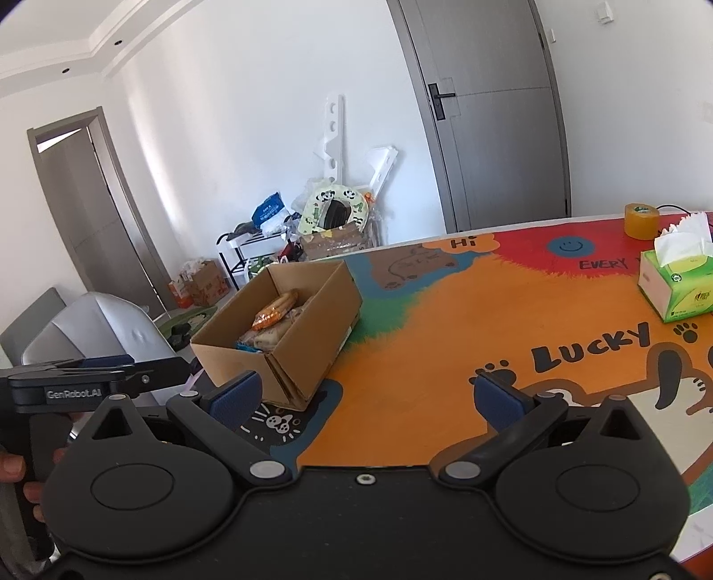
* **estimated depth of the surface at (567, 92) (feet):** 4.3
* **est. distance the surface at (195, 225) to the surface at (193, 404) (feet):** 9.2
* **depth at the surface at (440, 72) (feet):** 5.1
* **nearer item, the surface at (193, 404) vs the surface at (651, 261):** surface at (193, 404)
